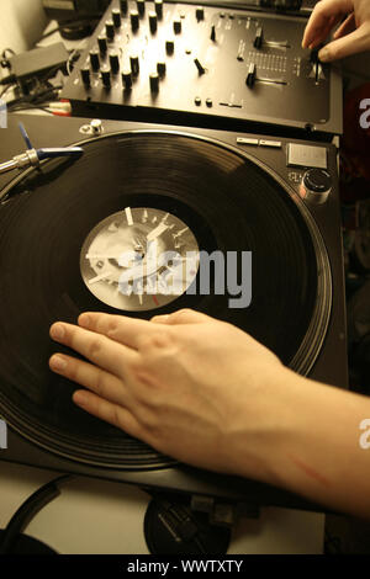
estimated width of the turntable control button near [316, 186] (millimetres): 28
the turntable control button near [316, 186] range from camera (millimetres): 425
